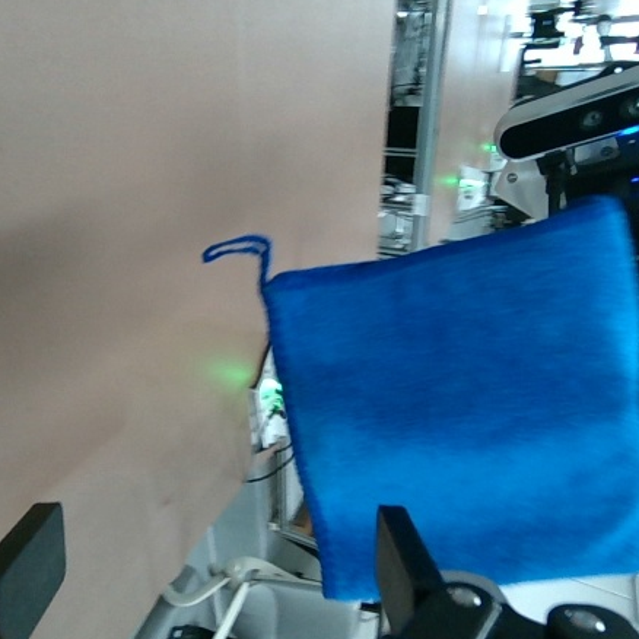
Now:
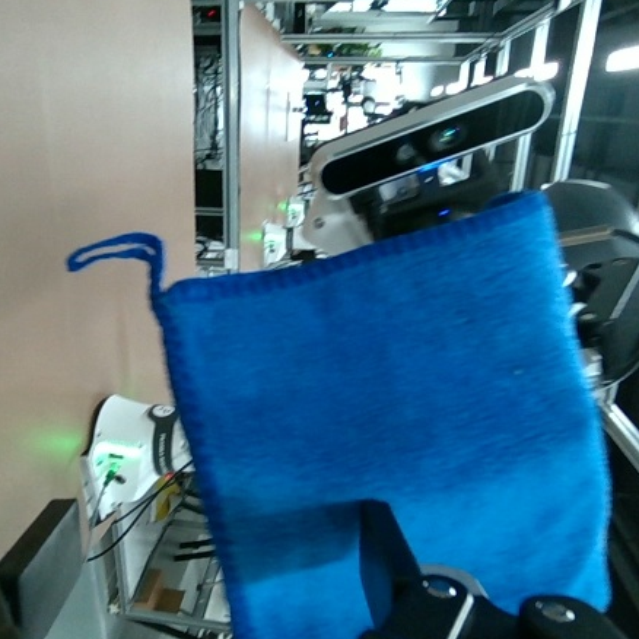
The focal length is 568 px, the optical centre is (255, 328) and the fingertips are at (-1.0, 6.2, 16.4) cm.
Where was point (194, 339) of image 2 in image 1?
[289, 317]
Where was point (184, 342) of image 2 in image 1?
[281, 320]
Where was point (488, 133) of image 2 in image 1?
out of view
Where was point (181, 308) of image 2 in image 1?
[281, 294]
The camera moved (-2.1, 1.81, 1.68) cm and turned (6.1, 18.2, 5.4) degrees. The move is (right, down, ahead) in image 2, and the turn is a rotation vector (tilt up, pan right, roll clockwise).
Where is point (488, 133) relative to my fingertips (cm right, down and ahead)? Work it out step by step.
Match in image 1: out of view, so can't triangulate
Depth ≈ 29.8 cm
Right of the camera ≈ 12.3 cm
Down from the camera ≈ -10.4 cm
From the fingertips = (right, down, depth) - fingertips = (12.3, -10.4, 29.8) - (-1.0, 6.2, 16.4) = (13.3, -16.6, 13.4) cm
Would closing now pinch that exact spot? no
